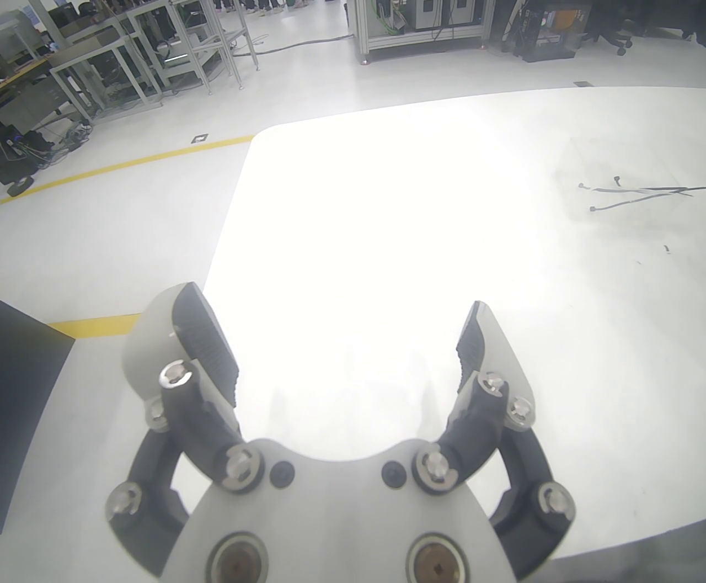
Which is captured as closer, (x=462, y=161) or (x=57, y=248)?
(x=462, y=161)

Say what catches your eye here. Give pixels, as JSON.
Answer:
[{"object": "tiny black scrap", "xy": [666, 249]}, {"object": "zip ties", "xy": [622, 203]}]

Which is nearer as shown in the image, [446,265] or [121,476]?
[446,265]

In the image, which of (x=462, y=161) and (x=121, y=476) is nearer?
(x=462, y=161)

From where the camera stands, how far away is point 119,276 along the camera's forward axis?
136.0 centimetres

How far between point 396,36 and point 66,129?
3.685 m

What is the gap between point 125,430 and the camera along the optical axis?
934 mm

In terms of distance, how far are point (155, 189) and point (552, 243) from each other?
87.84 inches

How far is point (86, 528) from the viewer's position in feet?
2.537

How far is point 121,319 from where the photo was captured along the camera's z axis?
1.207m

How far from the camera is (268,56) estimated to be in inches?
119.71

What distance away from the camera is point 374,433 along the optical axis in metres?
0.189

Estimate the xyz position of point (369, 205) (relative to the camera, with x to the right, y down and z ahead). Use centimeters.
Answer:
(3.3, -10.8, 33.0)

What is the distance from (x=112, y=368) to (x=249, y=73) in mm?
3235

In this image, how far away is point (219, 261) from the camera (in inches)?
12.16

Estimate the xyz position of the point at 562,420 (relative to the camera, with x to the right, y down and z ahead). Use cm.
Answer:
(15.5, 9.1, 17.6)

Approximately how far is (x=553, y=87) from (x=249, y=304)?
273.0 centimetres

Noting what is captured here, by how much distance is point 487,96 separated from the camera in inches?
17.71
